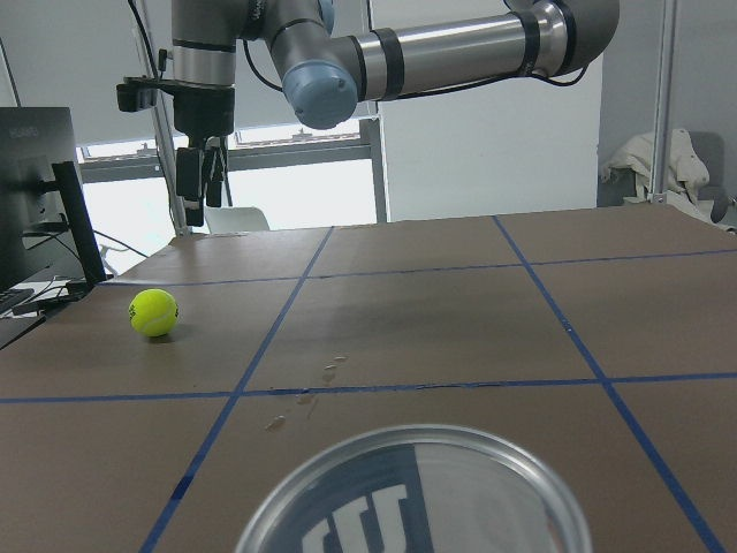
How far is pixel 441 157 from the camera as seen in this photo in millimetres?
2404

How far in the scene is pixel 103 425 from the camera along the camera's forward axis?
563mm

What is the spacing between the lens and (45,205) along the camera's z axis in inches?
43.31

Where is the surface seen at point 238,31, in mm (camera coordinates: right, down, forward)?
(-151, -288, 623)

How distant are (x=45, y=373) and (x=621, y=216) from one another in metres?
1.15

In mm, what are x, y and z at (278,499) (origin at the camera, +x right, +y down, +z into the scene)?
(-74, 180, 436)

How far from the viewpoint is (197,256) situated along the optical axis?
1.17 m

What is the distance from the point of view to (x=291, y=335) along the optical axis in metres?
0.74

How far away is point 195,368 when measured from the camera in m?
0.67

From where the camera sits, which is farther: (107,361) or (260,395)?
(107,361)

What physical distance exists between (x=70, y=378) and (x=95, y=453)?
0.19 metres

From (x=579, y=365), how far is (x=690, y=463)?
17.3 cm

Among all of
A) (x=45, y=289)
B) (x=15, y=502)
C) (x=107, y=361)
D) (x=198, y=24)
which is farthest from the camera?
(x=45, y=289)

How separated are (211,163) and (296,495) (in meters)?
0.42

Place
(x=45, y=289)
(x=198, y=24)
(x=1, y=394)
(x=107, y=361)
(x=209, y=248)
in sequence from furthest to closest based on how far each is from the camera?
(x=45, y=289)
(x=209, y=248)
(x=107, y=361)
(x=1, y=394)
(x=198, y=24)

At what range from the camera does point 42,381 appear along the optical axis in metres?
0.67

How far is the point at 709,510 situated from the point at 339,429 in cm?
30.9

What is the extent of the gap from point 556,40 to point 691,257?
1.500ft

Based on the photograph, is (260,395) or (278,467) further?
(260,395)

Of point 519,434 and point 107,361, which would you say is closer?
point 519,434

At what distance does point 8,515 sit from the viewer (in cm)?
44.3

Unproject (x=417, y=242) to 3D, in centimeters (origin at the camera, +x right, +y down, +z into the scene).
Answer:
(10.4, -7.7, 113.7)

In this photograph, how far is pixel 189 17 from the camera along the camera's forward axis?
0.59 metres
